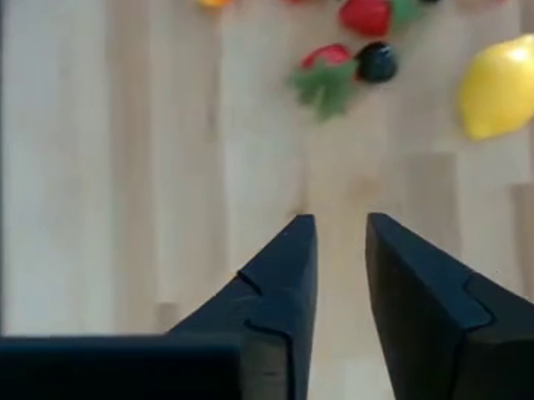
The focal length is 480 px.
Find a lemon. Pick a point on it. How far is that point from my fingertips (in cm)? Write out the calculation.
Where the fingertips would meet: pixel (352, 241), depth ≈ 10.9 cm
Lemon: pixel (505, 84), depth ≈ 24.1 cm
Ahead = object depth − fingertip depth = 24.1 − 10.9 = 13.2 cm
Right of the fingertips ≈ 9.0 cm
Down from the fingertips ≈ -5.7 cm
Distance = √(ahead² + right² + down²) = √(13.2² + 9.0² + (-5.7)²) = 17.0 cm
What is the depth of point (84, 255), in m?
0.28
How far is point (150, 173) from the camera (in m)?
0.28
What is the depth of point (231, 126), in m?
0.28
